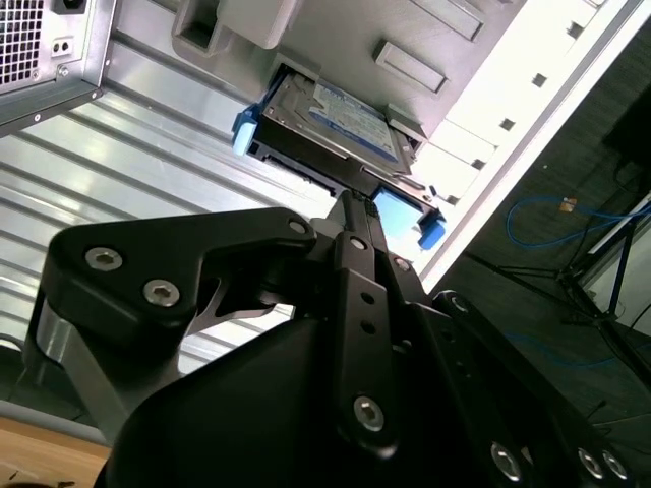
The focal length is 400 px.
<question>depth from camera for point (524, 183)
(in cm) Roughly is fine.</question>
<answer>Approx. 123 centimeters.</answer>
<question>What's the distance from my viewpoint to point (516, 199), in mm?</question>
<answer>Approx. 1256 millimeters.</answer>
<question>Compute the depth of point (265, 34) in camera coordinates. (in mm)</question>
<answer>Approx. 178 millimeters.</answer>
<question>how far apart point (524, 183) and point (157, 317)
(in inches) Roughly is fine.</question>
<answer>Approx. 53 inches.</answer>
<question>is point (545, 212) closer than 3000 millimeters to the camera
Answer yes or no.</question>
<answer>Yes.</answer>
